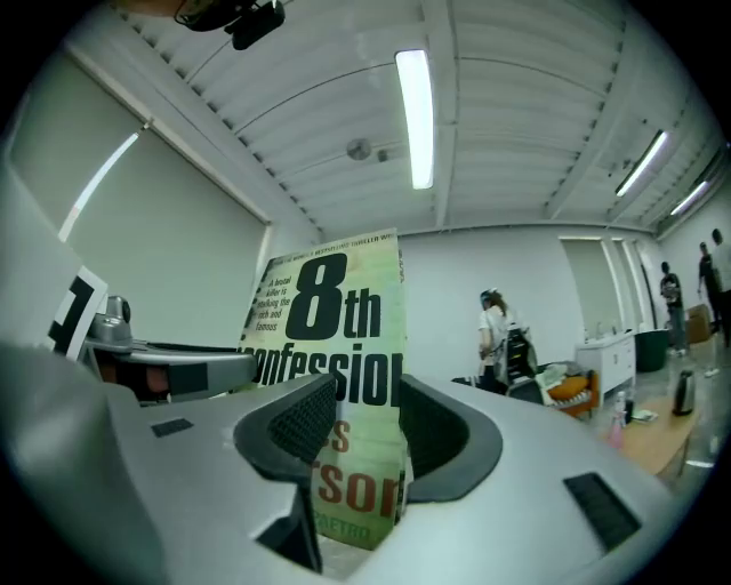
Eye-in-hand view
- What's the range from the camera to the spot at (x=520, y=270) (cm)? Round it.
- about 195 cm
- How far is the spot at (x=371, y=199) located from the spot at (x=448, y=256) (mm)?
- about 1334 mm
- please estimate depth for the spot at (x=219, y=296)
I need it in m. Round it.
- about 1.34 m
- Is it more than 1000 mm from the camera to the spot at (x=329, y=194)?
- yes
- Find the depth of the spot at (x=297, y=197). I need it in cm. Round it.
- about 195 cm
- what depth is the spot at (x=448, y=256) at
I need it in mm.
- about 2311 mm
